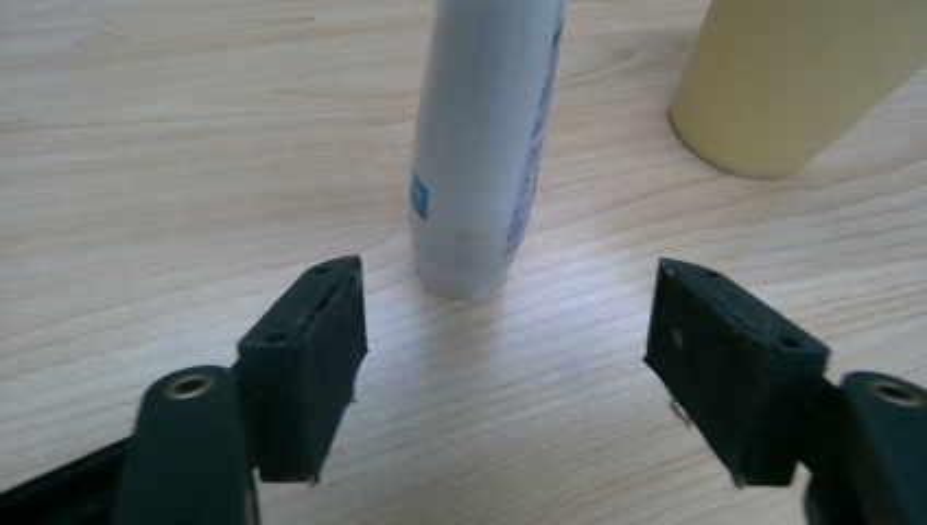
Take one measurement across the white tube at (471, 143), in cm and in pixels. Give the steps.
Real size ≈ 3.1 cm
Opposite edges: (417, 134), (538, 154)
Apparent size = √((538 − 417)² + (154 − 134)²) = 123 px
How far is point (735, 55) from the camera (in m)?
0.180
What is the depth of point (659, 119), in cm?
23.3
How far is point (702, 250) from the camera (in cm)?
19.2
